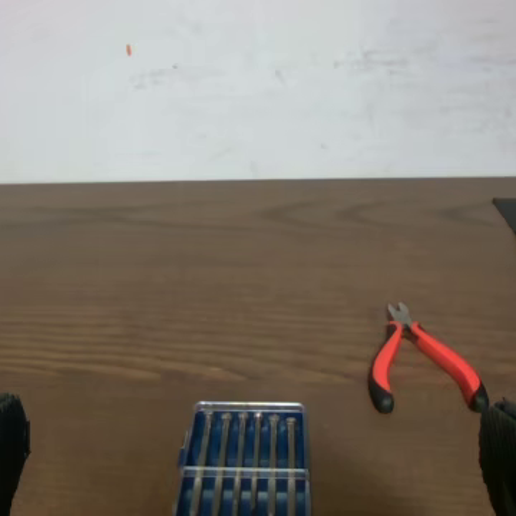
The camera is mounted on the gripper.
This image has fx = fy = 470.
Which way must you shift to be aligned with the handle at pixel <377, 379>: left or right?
right
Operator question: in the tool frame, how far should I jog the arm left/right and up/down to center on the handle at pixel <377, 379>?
0.080 metres to the right / 0.132 metres down
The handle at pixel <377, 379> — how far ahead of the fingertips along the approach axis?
0.168 metres
